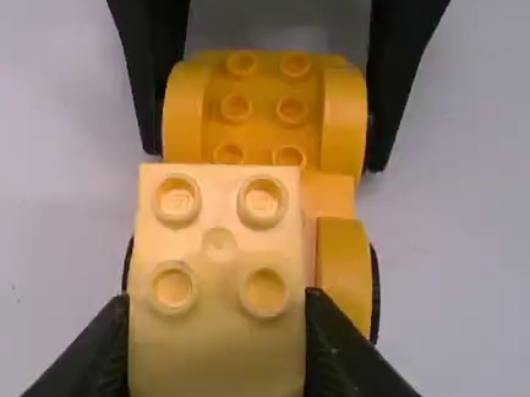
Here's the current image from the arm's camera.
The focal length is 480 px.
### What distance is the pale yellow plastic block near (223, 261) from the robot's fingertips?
Roughly 14 millimeters

